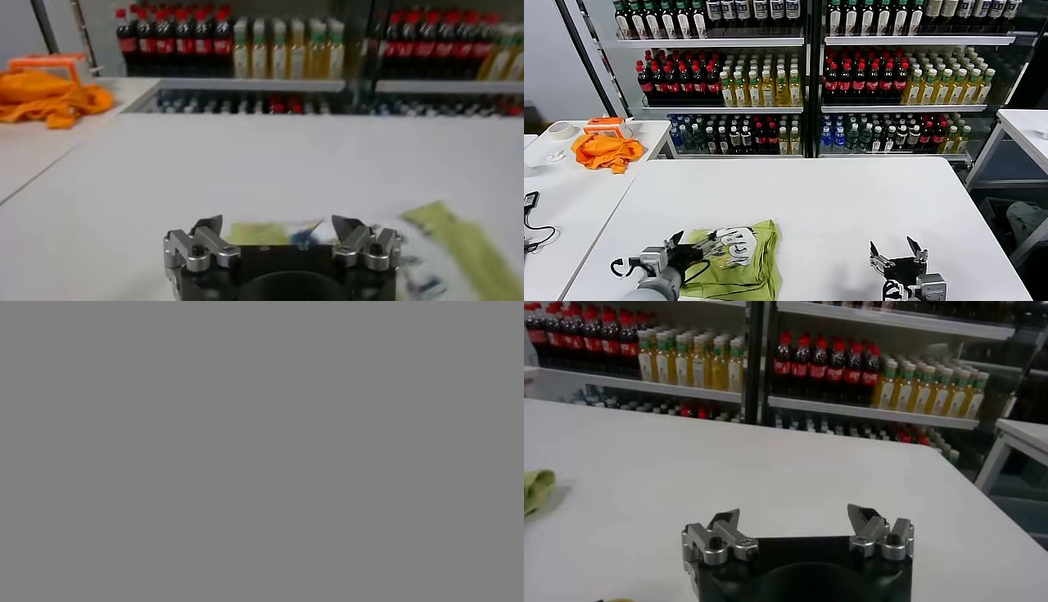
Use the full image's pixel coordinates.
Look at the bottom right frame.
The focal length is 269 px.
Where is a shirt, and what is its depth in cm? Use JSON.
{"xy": [534, 489], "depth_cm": 33.2}
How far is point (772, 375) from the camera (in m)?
1.076
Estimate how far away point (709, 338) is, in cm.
108.0
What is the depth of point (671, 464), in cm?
44.0
